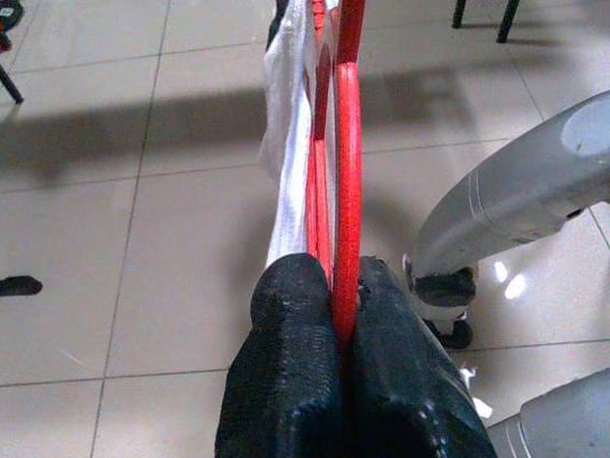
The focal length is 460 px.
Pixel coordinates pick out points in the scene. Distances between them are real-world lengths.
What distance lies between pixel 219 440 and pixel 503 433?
15.24 inches

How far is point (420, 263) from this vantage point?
0.655m

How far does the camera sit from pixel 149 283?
1.037 metres

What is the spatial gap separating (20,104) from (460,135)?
4.344 ft

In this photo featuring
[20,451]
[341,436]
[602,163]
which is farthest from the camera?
[20,451]

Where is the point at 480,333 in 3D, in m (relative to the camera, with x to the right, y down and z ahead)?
(0.355, 0.212, 0.931)

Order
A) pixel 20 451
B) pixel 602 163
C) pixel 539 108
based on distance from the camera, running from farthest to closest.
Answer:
pixel 539 108 → pixel 20 451 → pixel 602 163

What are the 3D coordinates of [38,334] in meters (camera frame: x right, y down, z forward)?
(-0.591, 0.235, 0.982)

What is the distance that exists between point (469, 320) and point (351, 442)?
957 mm

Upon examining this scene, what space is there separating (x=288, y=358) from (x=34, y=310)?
1.148 metres

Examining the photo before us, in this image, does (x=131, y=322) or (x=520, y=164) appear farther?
(x=131, y=322)

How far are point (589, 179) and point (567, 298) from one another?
0.652 metres

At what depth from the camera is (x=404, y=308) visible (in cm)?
7.1

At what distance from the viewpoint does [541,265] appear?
1.005 metres

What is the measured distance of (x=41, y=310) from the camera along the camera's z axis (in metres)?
1.012

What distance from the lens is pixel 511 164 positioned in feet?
1.536

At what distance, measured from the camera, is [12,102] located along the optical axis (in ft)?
4.643

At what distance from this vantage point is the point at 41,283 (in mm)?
1050

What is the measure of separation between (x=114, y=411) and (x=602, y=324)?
0.993m

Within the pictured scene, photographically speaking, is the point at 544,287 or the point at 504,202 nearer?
the point at 504,202

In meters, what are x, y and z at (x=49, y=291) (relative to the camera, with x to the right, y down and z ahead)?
(-0.599, 0.147, 1.038)

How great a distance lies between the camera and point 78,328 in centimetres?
98.4
